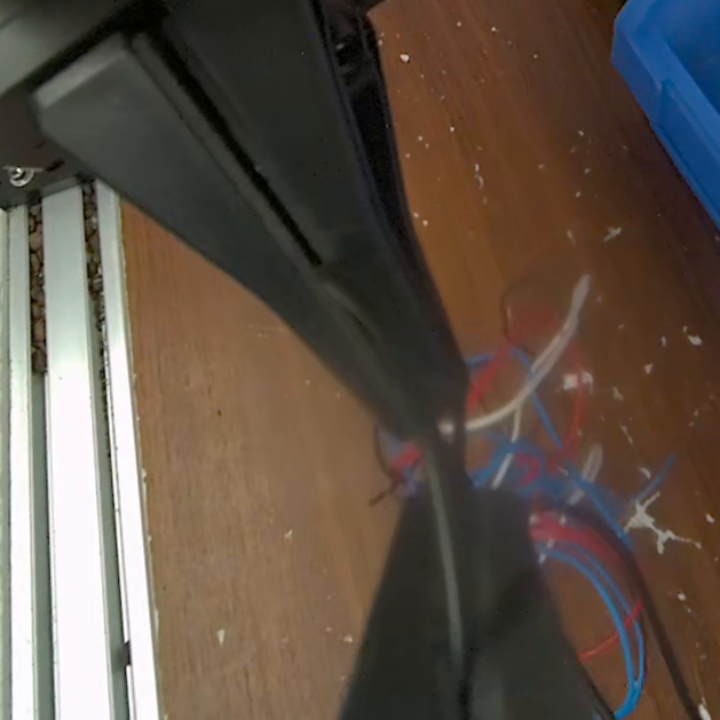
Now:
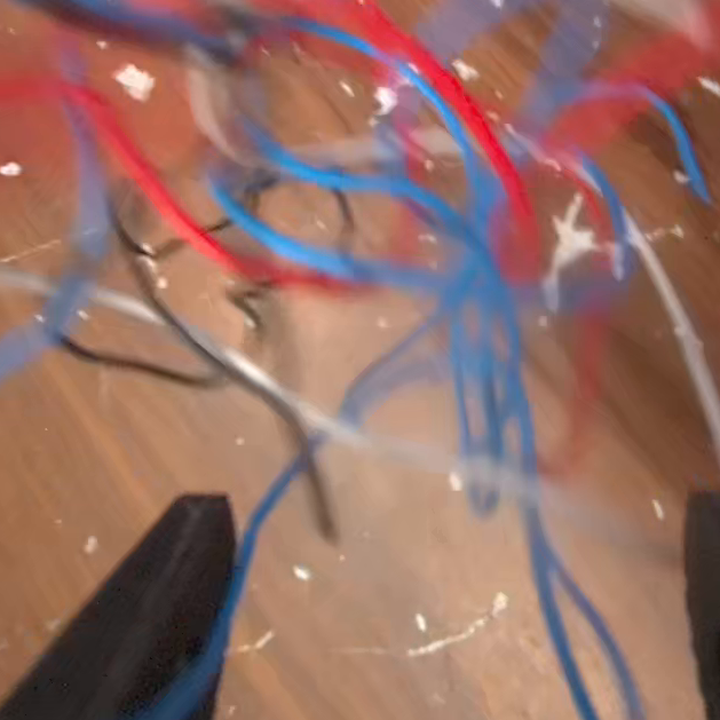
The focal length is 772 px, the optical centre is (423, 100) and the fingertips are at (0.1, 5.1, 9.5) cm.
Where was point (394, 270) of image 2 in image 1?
[534, 477]
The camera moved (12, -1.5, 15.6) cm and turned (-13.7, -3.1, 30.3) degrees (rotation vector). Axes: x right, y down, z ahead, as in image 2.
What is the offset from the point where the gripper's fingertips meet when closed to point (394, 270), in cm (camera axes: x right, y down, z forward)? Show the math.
Same point in image 1: (534, 477)
Lens distortion: small
Without the rotation = (534, 477) rotated by (13.7, 3.1, -30.3) degrees = (686, 171)
Shift in x = 686 - 394 = 292 px
Pixels from centre = 686 - 423 = 263 px
Depth = (focal length * move right - pixels from centre * move ahead) / shift = (772 * 12 - 263 * 15.6) / 292 = (9264 - 4102.8) / 292 = 5161.2 / 292 = 17.7 cm
Right of the camera ~ -0.7 cm
Down from the camera ~ 3.7 cm
From the fingertips = (right, down, depth) - fingertips = (-0.7, 3.7, 17.7) - (0.1, 5.1, 9.5) = (-0.8, -1.4, 8.2) cm
Is that point where the fingertips would close? no
